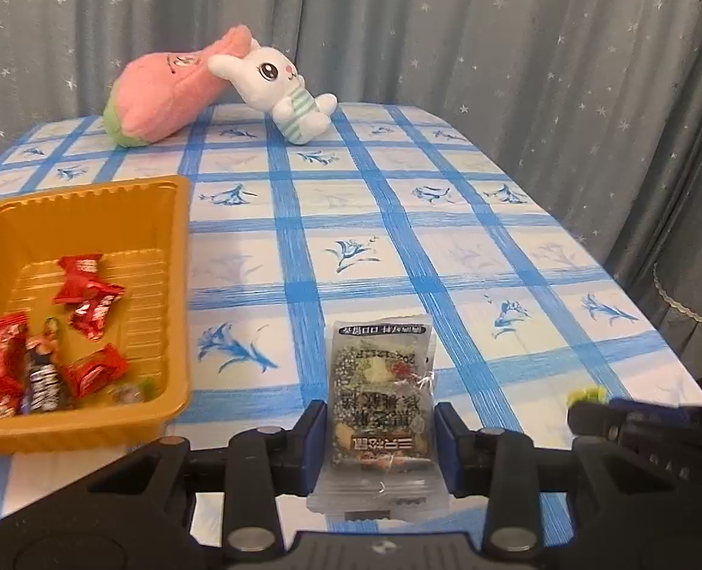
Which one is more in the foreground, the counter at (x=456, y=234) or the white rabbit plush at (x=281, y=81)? The counter.
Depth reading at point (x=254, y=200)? 48.9 cm.
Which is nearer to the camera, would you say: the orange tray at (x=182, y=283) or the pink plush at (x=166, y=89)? The orange tray.
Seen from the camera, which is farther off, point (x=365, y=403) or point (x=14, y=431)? Point (x=14, y=431).
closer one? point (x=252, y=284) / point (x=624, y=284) Point (x=252, y=284).
